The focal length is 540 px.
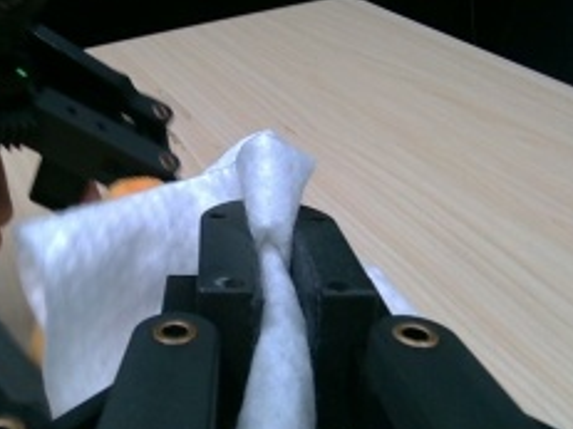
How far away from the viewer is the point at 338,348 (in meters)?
0.077

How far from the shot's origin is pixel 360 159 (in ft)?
1.275

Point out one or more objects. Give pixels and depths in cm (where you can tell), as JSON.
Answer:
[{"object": "white wipe", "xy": [105, 269], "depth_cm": 10.8}, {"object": "orange toy", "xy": [135, 189]}]

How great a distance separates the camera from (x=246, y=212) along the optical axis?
10.4cm

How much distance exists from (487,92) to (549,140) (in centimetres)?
7.9

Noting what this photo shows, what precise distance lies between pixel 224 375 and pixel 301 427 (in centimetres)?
1.3

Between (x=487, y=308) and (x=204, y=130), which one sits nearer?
(x=487, y=308)

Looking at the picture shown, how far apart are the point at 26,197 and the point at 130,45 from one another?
0.826 feet

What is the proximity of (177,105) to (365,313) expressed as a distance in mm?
383

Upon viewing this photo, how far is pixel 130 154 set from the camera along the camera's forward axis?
161 millimetres

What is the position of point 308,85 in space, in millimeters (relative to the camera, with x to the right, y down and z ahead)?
(18, -112, 474)

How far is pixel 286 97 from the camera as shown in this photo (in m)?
0.455

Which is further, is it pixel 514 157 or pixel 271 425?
pixel 514 157

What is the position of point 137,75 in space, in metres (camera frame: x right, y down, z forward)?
(-0.133, -0.124, 0.467)

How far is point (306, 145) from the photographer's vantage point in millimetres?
399

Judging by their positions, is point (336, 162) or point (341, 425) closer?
point (341, 425)

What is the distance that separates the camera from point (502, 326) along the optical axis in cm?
28.1

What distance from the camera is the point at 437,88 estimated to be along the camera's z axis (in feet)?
1.595
